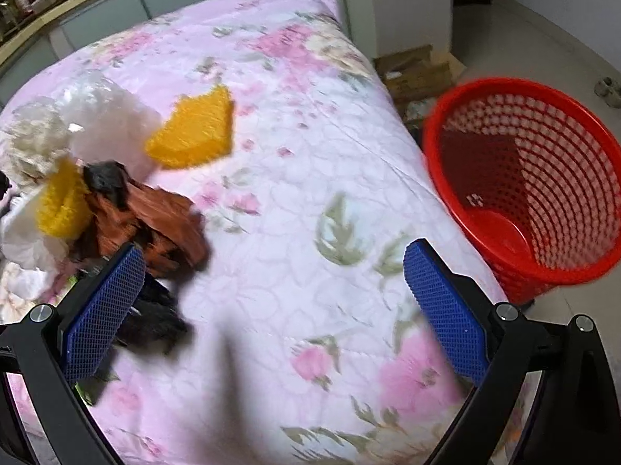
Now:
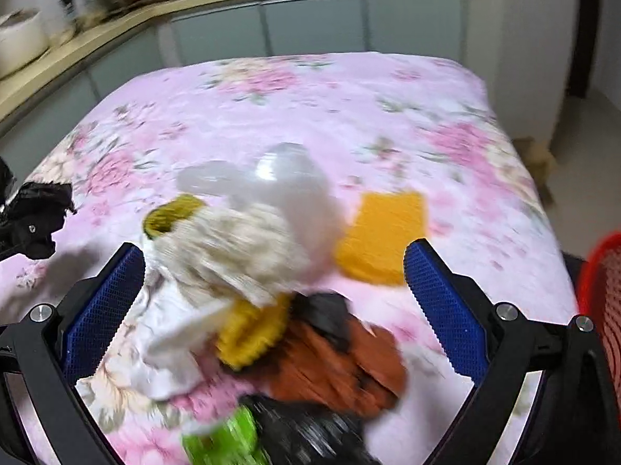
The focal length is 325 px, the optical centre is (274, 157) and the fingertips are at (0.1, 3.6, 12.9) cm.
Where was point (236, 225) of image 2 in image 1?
[24, 118]
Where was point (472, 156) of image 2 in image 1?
[291, 48]
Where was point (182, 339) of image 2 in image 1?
[23, 227]
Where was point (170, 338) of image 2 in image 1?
[11, 225]
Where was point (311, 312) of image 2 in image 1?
[92, 178]
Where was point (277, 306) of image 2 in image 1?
[61, 174]
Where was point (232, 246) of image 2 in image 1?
[22, 132]
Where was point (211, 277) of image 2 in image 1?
[25, 167]
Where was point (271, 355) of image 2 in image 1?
[90, 233]
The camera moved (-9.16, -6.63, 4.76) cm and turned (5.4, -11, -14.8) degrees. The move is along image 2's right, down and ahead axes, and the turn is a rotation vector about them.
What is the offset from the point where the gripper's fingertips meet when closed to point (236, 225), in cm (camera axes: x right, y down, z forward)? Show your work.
Match in image 1: (24, 118)
Lens distortion: too large to triangulate
Depth ≈ 13.5 cm
Right of the camera = (x - centre x) × depth / focal length = (236 - 274) × 13.5 / 325 = -1.6 cm
Down from the camera = (y - centre y) × depth / focal length = (225 - 157) × 13.5 / 325 = 2.8 cm
Offset = (right, down, depth) - fingertips = (-1.6, 2.8, 13.5) - (0.1, 3.6, 12.9) = (-1.7, -0.8, 0.6) cm
Between the fingers? maybe
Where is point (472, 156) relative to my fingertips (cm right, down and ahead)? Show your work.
Match in image 1: (291, 48)
Lens distortion: too large to triangulate
Depth ≈ 27.6 cm
Right of the camera ≈ 19.6 cm
Down from the camera ≈ -0.1 cm
Offset = (right, down, depth) - fingertips = (19.6, -0.1, 27.6) - (0.1, 3.6, 12.9) = (19.5, -3.7, 14.7) cm
Between the fingers? no
